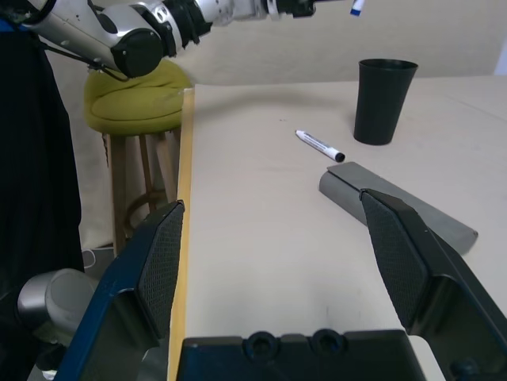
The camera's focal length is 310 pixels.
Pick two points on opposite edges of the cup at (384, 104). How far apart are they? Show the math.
Real size ~ 13.0 cm
Edge pixels: (382, 144), (388, 60)
Size in the image = sqrt((388 - 382)**2 + (144 - 60)**2) = 84 px
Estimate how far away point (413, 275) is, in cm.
8.7
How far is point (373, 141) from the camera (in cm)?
49.3
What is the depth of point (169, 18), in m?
0.420
